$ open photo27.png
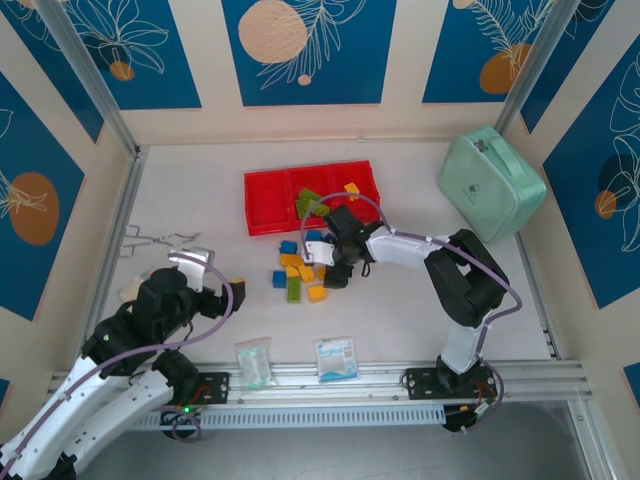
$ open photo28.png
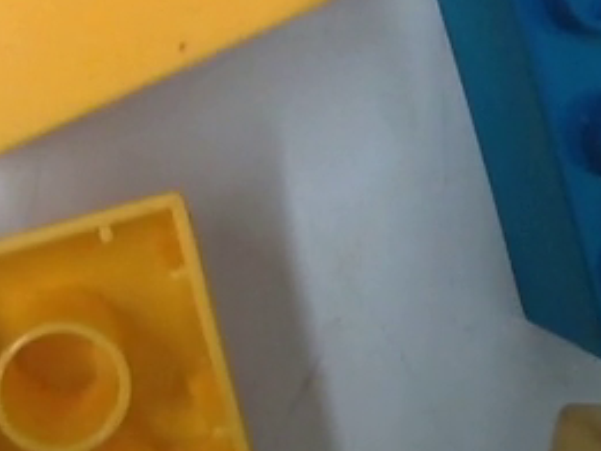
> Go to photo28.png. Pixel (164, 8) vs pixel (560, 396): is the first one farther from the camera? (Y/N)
N
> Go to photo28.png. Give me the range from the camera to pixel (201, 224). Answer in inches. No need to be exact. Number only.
4
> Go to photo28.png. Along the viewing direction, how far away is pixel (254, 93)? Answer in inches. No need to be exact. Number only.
4
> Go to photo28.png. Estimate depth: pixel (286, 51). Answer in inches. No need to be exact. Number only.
4
